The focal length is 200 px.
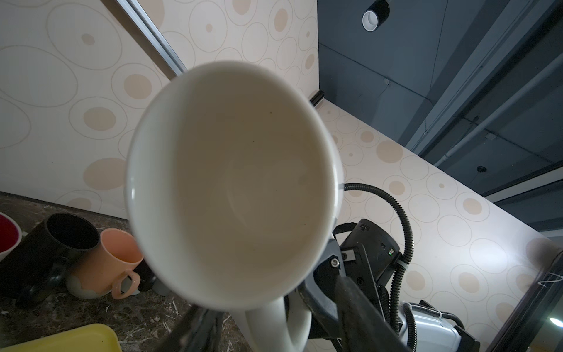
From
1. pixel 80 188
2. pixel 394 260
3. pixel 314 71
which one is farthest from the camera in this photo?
pixel 314 71

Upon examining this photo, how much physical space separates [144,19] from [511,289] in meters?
1.20

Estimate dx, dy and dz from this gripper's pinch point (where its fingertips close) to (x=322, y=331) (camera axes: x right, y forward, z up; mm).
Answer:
(35, 60, -63)

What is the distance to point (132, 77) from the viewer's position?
0.46m

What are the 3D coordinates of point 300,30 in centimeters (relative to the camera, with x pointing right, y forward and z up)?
(8.0, 71.6, 49.9)

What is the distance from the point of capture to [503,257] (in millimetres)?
649

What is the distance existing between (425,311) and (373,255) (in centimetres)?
20.7

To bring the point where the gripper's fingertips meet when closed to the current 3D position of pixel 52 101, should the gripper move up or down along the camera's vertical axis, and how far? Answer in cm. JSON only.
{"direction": "up", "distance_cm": 19.1}

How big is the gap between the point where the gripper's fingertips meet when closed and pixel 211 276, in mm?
35

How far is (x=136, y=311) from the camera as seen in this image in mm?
426

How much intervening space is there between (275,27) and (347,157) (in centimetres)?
54.8

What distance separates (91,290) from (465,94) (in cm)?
296.1

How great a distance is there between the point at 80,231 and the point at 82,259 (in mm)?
54

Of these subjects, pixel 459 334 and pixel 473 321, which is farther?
pixel 473 321

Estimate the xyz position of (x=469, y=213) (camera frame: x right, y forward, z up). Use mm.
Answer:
(691, 710, -125)

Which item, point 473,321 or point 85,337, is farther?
point 473,321

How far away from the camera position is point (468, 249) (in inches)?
26.63

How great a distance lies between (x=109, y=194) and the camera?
1.899ft

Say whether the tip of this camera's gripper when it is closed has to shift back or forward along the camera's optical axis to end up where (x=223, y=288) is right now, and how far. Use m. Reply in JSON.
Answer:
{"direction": "back", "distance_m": 0.023}

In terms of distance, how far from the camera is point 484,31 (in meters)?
1.86

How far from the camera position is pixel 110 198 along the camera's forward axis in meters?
0.59

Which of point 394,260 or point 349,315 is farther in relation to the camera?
point 394,260

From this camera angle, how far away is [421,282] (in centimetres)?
67.7

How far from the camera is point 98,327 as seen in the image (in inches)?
13.10

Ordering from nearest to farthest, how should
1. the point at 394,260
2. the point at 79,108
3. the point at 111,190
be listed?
the point at 394,260
the point at 79,108
the point at 111,190

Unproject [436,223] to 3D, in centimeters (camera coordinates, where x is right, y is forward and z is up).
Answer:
(57.9, 72.3, -16.0)

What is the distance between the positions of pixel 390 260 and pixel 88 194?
2.378 ft
